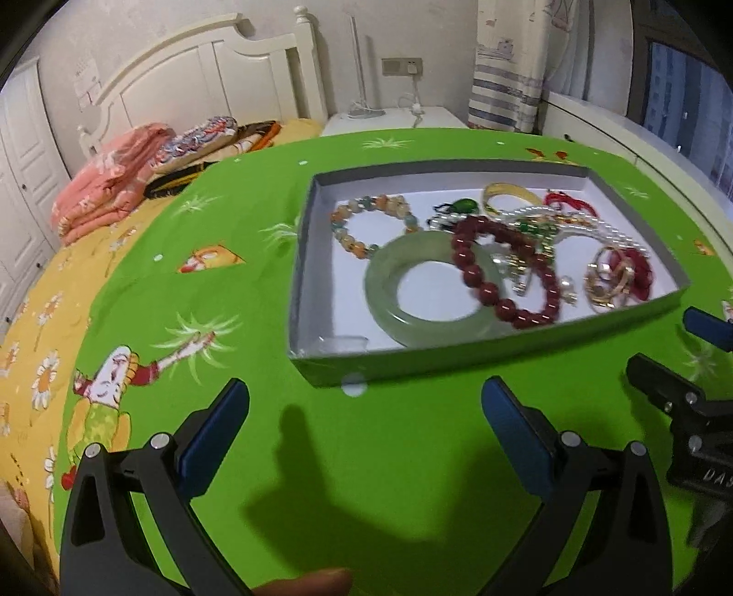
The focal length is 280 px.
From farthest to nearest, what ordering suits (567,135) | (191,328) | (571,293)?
(567,135) → (191,328) → (571,293)

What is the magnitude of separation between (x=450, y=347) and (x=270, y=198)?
24.0cm

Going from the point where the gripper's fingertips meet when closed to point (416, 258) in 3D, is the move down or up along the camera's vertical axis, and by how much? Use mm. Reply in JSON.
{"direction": "up", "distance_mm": 62}

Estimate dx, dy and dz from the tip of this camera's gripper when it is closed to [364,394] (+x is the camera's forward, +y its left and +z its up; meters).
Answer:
(0.003, 0.000, -0.011)

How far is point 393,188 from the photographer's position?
233mm

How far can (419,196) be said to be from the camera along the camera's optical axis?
0.232m

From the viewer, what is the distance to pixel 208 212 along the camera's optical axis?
0.275 meters

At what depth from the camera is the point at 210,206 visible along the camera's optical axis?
0.928ft

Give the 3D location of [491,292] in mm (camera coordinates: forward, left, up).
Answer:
(124, -59, 4)

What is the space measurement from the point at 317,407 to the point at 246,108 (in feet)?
4.501

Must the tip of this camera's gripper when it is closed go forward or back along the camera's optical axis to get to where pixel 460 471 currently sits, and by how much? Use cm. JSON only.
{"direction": "back", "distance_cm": 2.7}

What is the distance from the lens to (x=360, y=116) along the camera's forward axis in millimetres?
942

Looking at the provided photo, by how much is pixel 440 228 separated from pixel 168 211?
13.48 inches

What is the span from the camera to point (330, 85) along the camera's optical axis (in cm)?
96.8

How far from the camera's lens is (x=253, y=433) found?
0.409ft

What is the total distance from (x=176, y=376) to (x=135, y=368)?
0.161ft

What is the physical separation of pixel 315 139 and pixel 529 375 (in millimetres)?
420

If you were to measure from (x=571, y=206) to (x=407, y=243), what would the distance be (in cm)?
18.6

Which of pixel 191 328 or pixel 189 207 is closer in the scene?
pixel 191 328

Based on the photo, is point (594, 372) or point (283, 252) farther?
point (283, 252)

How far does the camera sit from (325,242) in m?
0.195

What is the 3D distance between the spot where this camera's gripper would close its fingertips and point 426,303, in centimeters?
5.7

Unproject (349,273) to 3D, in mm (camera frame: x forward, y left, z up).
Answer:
(182, 10, 18)

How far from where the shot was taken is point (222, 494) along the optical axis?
0.103 m

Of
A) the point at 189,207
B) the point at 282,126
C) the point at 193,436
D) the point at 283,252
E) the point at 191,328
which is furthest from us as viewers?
the point at 282,126

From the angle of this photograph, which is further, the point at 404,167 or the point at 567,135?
the point at 567,135

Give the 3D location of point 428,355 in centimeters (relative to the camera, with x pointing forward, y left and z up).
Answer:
(11.8, -2.7, -2.3)
